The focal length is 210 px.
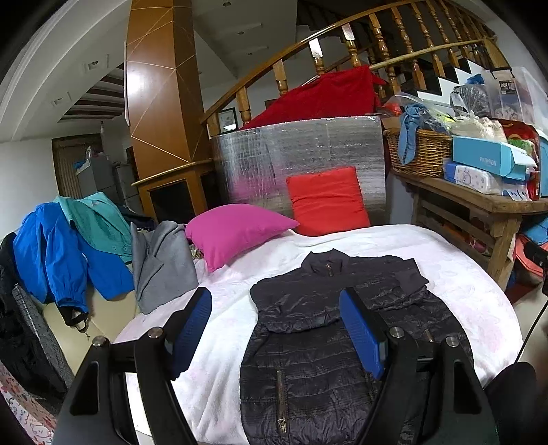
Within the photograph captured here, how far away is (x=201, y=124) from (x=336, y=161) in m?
0.823

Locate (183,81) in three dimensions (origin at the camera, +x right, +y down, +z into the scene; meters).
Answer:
(-0.496, -0.840, 0.839)

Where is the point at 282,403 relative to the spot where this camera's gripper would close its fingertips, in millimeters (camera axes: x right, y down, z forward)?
(15, 262, 150)

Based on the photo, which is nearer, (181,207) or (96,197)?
(96,197)

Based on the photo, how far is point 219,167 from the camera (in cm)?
114.3

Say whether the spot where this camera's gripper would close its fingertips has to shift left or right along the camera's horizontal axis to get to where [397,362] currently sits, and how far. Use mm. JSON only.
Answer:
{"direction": "right", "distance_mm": 44}

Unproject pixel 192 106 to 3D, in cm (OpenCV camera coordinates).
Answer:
(-46.2, -73.1, 96.6)

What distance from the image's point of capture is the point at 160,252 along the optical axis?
2.495ft

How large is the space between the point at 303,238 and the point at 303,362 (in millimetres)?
585

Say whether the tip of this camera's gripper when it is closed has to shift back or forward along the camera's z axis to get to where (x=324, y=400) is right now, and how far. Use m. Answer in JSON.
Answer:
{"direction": "forward", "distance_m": 0.140}

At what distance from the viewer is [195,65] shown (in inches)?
37.80

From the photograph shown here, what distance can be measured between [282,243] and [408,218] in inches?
36.99

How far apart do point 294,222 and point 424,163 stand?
2.072 ft

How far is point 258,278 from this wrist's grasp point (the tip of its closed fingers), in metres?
0.586

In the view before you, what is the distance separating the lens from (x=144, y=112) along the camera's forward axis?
2.751 ft

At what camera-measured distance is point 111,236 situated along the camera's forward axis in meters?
0.634

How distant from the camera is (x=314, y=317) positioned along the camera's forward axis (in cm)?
44.1

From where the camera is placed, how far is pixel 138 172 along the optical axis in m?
0.968

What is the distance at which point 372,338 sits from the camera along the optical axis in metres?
0.069

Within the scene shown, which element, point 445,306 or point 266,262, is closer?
point 445,306

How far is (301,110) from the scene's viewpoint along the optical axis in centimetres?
99.4

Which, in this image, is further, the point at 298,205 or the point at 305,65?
the point at 305,65

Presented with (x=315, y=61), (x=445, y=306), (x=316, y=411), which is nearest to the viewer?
(x=316, y=411)

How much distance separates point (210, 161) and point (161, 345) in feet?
3.866

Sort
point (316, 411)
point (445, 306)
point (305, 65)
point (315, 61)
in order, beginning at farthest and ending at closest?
point (305, 65) → point (315, 61) → point (445, 306) → point (316, 411)

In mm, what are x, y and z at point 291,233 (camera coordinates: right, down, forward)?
(75, -3, 896)

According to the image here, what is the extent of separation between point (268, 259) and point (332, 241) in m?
0.277
